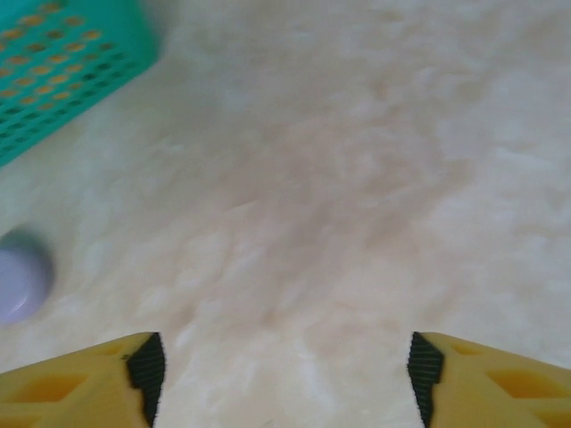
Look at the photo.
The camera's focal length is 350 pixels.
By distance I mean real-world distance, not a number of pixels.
Quick check: how far is pixel column 282, row 359 from pixel column 17, row 391?
Answer:
About 15.0 cm.
Quick one: pixel column 282, row 359 or pixel column 17, row 391, which is farther out from the camera?
Answer:
Pixel column 282, row 359.
For this image, determine the depth of pixel column 368, row 127.
Answer:
About 20.7 cm.
depth of pixel column 229, row 154
Answer:
About 21.9 cm.
Which one is deeper in the image, pixel column 73, row 290 or pixel column 421, row 224?
Answer:
Pixel column 73, row 290.
